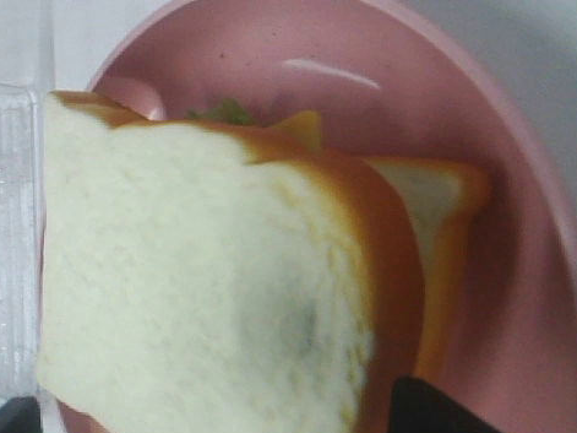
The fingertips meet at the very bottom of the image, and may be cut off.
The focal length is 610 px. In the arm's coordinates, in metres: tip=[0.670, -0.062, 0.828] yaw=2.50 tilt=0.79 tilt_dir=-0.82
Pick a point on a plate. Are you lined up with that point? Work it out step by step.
Plate: pixel (395, 88)
Going straight down, the gripper lands at: (406, 329)
Offset right in the picture ≈ -0.006 m
Offset up in the picture ≈ 0.068 m
Picture right, in the arm's axes = (cos(yaw), sin(yaw)) = (cos(2.50), sin(2.50)) = (-0.801, 0.598)
Picture up, in the arm's axes = (-sin(yaw), cos(yaw)) = (-0.598, -0.801)
Move = offset right · picture right + offset up · picture up = -0.006 · (-0.801, 0.598) + 0.068 · (-0.598, -0.801) = (-0.036, -0.058) m
New position = tip + move = (0.670, -0.062) + (-0.036, -0.058) = (0.634, -0.120) m
Distance to move = √((-0.036)² + (-0.058)²) = 0.068 m
Lined up (within 0.02 m)? 0.068 ≥ 0.02, so no
